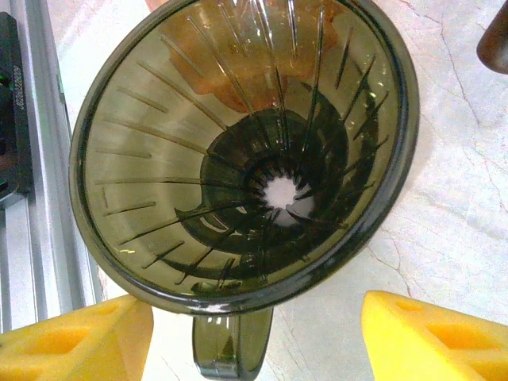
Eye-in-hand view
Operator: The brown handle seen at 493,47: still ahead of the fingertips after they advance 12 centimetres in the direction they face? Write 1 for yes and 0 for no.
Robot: 0
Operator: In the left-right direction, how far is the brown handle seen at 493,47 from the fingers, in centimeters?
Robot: right: 8.6 centimetres
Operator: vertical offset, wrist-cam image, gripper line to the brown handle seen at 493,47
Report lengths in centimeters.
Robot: up: 7.0 centimetres
